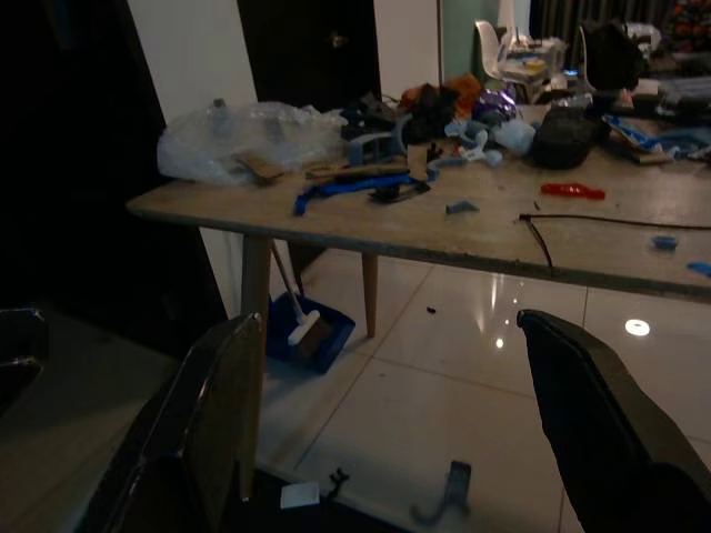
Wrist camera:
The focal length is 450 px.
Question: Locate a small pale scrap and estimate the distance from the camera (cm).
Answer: [298, 495], 96.1 centimetres

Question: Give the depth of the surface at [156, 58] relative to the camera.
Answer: 100.1 centimetres.

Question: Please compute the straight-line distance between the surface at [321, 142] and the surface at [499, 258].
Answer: About 38.7 centimetres, straight-line.

